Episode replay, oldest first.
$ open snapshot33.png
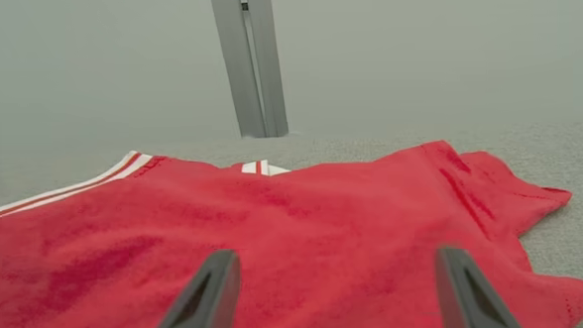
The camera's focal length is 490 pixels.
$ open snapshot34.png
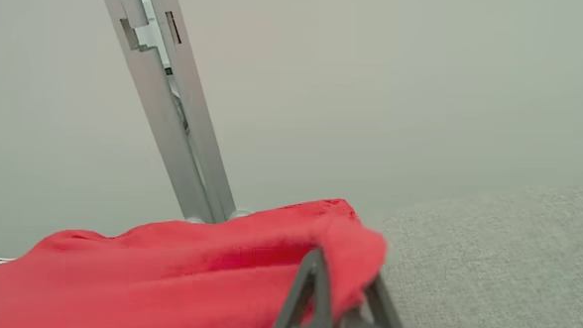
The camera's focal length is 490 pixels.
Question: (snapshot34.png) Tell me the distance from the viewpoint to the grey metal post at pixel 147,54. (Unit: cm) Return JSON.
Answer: {"value_cm": 60.6}

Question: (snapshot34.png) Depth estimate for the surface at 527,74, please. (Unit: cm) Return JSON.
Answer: {"value_cm": 58.4}

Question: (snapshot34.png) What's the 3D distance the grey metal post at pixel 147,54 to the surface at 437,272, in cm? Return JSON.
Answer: {"value_cm": 46.0}

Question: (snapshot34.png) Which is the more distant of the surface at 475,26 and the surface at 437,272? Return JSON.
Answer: {"value": "surface at 475,26"}

